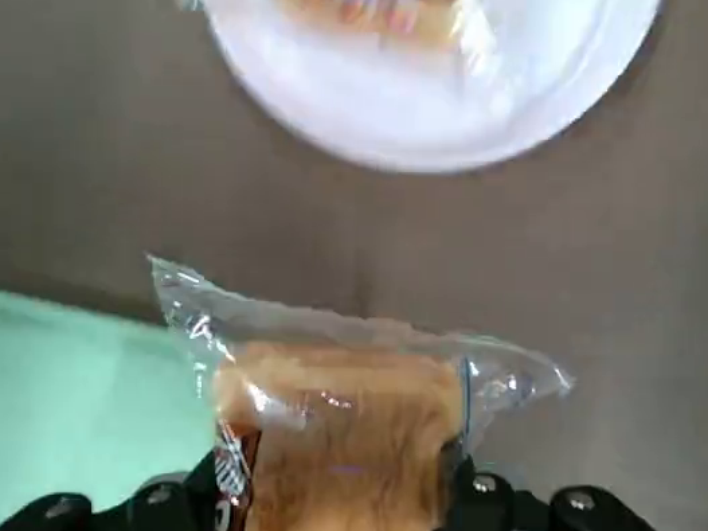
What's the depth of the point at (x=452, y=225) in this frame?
About 22.0cm.
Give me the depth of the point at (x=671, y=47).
About 21.3cm.
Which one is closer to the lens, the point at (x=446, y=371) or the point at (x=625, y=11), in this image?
The point at (x=446, y=371).
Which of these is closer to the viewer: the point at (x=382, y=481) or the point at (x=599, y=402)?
The point at (x=382, y=481).
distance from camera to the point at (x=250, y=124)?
About 22.4cm.
